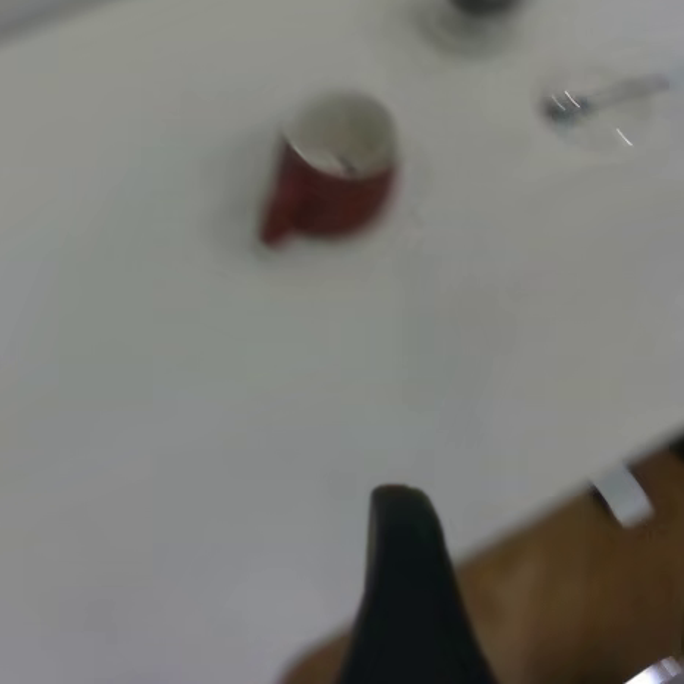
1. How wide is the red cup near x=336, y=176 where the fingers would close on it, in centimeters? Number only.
8.2
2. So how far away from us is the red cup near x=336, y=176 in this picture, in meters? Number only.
0.596
